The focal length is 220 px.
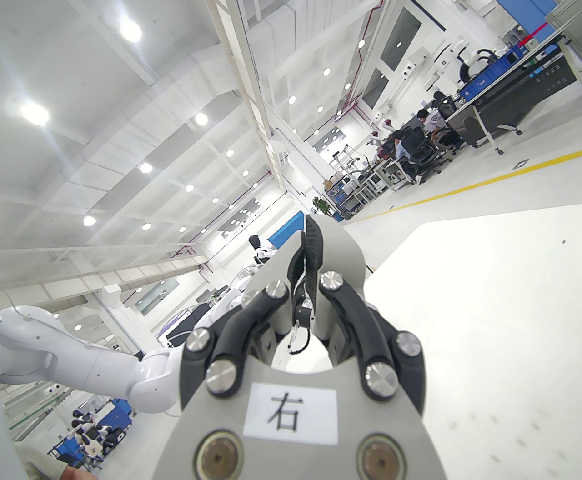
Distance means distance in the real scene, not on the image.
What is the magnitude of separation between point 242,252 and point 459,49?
5891 millimetres

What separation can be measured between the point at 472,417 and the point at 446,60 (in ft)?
14.197

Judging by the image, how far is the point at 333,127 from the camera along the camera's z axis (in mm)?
6065

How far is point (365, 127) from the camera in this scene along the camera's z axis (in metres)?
5.876

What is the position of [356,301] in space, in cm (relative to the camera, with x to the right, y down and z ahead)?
(2.4, 2.7, 7.8)

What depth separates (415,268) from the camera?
48.3cm

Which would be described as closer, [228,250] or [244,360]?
[244,360]

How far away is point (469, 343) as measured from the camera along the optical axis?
0.247 meters

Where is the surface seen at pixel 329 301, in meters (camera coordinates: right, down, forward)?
(0.015, 0.028, 0.081)

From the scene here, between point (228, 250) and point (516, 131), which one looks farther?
point (228, 250)

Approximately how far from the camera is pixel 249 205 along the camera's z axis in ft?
20.833

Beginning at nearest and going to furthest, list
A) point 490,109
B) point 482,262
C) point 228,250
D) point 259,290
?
point 259,290
point 482,262
point 490,109
point 228,250

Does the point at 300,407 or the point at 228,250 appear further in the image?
the point at 228,250

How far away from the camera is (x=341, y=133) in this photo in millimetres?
6004

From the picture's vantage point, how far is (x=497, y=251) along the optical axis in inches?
12.77

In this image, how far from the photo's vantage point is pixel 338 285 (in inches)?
3.27

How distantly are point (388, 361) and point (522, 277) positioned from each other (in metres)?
0.331

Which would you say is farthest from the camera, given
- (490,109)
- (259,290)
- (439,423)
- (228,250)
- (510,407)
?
(228,250)

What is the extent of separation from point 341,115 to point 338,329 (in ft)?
22.578

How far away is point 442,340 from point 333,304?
0.306 metres

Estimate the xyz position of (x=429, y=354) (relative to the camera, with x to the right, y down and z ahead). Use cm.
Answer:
(18.9, 17.3, 28.0)

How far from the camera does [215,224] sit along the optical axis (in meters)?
6.377

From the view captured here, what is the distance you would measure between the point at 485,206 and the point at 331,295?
2.275m
